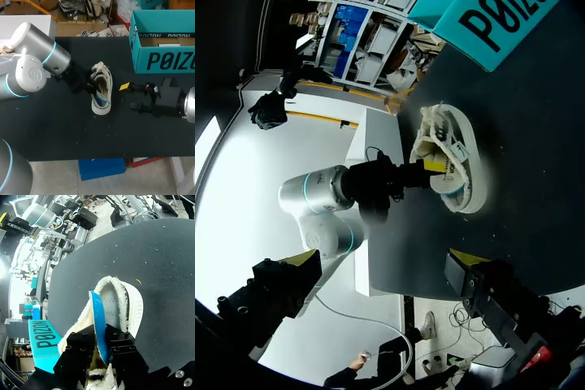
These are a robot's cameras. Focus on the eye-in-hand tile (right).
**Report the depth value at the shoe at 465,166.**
approx. 27 cm

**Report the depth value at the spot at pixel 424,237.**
approx. 42 cm

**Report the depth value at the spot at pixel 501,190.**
approx. 24 cm

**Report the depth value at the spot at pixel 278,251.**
approx. 127 cm

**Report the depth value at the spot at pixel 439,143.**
approx. 26 cm

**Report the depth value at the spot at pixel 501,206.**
approx. 23 cm

